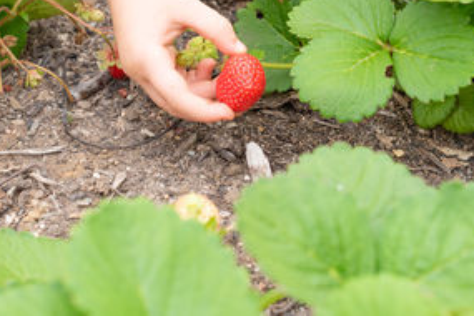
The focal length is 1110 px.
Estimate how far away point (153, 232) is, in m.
0.400
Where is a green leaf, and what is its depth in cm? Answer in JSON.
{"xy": [380, 47], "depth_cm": 58.7}
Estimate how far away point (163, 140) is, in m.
0.640
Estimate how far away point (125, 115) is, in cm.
66.0
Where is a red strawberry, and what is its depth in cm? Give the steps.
Position in the image: (241, 82)
Edge pixels: (233, 110), (248, 55)
Apparent span = sqrt((248 - 233)^2 + (110 - 55)^2) = 57 px
Actual span ≈ 2.9 cm
Distance from the camera = focal length * actual span / apparent span = 1110 * 2.9 / 57 = 56.5 cm
